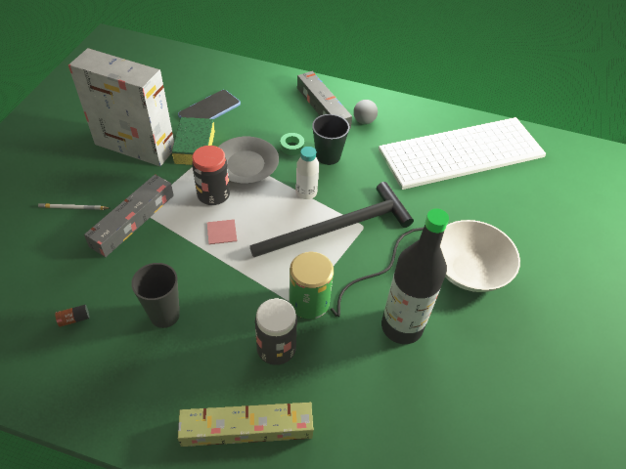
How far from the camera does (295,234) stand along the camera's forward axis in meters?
1.125

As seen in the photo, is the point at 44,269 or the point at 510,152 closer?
the point at 44,269

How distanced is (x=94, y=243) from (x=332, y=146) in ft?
1.682

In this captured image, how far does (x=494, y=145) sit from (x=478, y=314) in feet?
1.475

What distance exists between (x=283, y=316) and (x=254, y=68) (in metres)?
0.806

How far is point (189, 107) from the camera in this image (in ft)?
4.493

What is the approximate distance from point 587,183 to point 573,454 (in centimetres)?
62.4

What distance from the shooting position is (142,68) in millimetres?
1129

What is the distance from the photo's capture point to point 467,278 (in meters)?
1.103

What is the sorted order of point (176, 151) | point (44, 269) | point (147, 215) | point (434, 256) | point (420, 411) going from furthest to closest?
point (176, 151)
point (147, 215)
point (44, 269)
point (420, 411)
point (434, 256)

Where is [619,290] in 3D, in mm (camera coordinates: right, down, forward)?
(584, 107, 1107)

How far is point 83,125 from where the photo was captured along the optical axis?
4.357 ft

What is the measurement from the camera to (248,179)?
1228 millimetres

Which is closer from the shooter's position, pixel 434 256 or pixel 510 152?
pixel 434 256

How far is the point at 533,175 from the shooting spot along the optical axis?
4.234 feet

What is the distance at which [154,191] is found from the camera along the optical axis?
1157mm

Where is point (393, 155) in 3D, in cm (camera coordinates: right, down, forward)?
(17.8, -17.4, 128.6)

